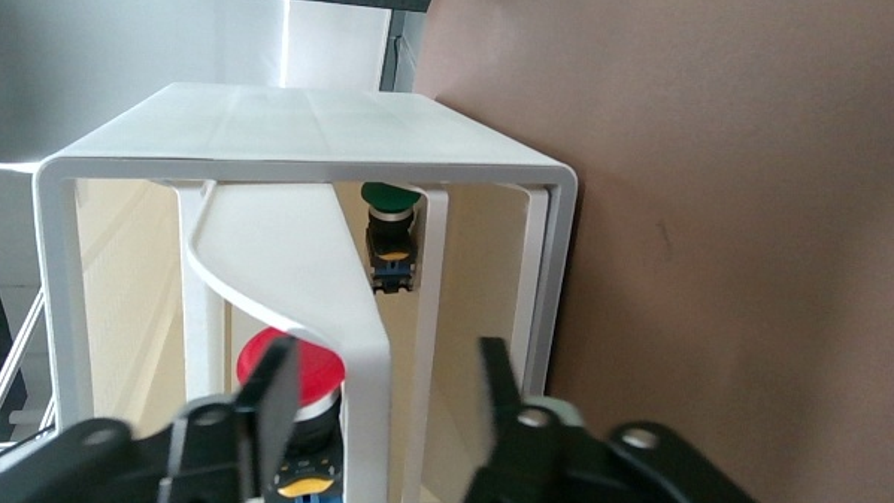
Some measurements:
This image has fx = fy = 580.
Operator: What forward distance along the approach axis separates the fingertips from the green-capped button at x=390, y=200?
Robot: Close to 20.1 centimetres.
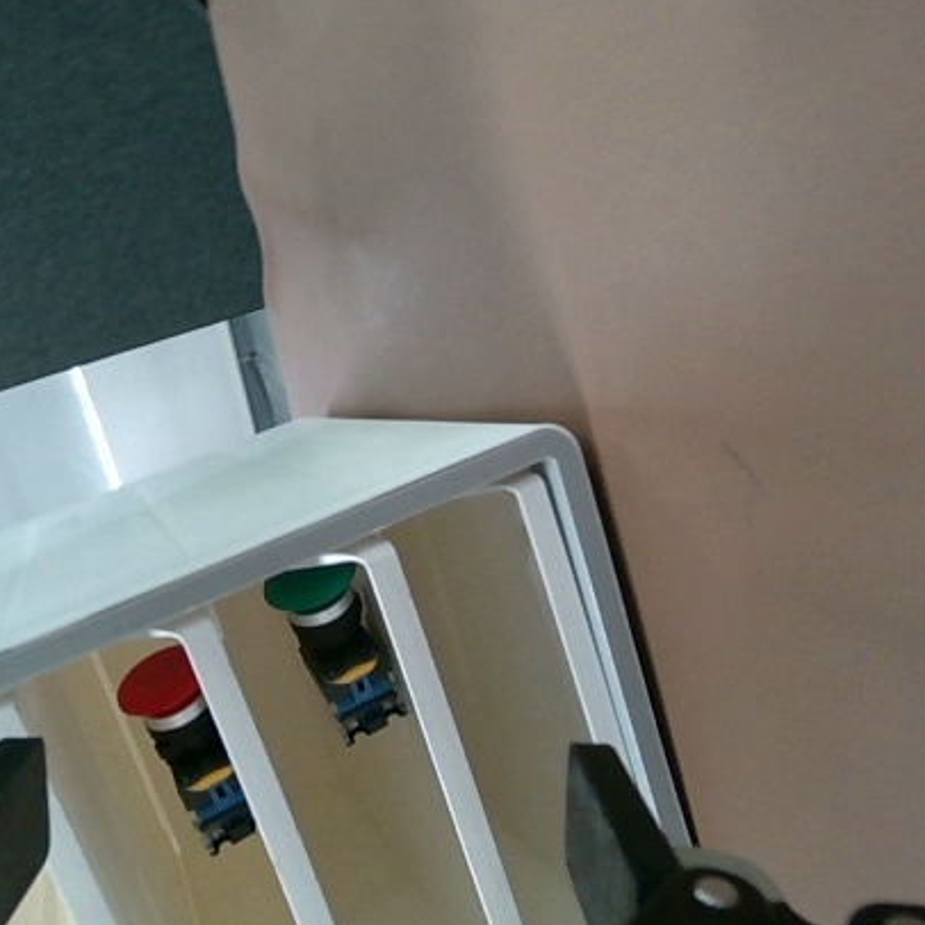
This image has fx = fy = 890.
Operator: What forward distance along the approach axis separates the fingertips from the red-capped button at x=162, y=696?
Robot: Close to 16.6 centimetres.
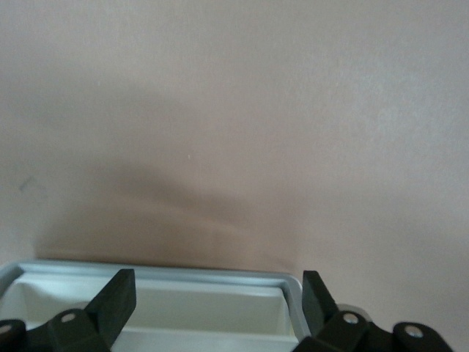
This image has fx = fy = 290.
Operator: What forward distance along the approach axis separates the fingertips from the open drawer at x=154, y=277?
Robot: Close to 10.5 centimetres.
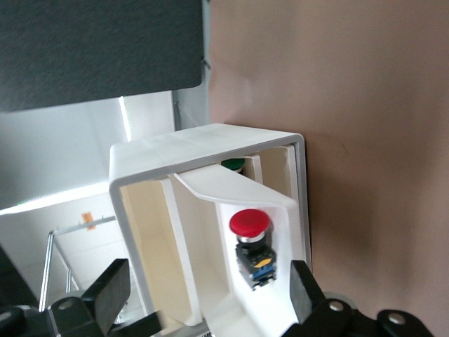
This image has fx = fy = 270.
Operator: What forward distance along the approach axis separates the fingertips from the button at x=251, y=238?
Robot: Close to 9.5 centimetres.
